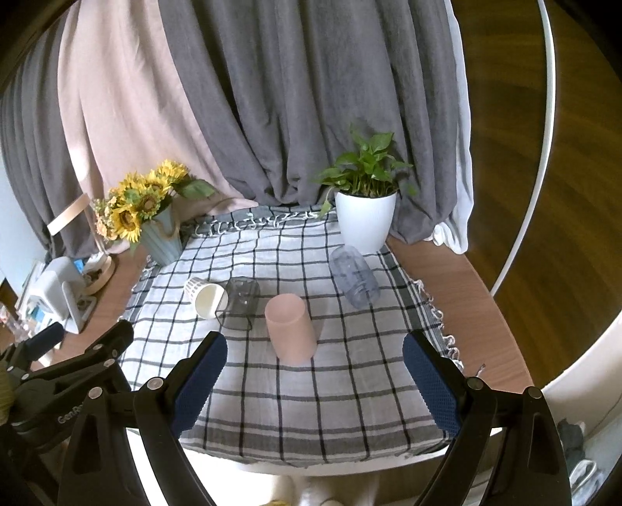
**Question:** How far is the pink cup at (x=290, y=329) from the white potted plant at (x=364, y=181)? Answer in mm.
**Answer:** 360 millimeters.

**Question:** Estimate the pink cup at (x=290, y=329)'s real width, not how big it looks in the image. Answer in mm.
**Answer:** 63 millimeters.

**Question:** Give the depth of the checked cloth relative to the camera. Answer in mm.
**Answer:** 300 millimeters.

**Question:** Any idea how wide the white plant pot is? Answer in mm.
**Answer:** 118 millimeters.

**Question:** If I'm looking through this camera, how far away is the white plant pot? Answer in mm.
**Answer:** 485 millimeters.

**Question:** How far back from the lens is the white checked paper cup at (x=206, y=296)? Answer in mm.
**Answer:** 419 millimeters.

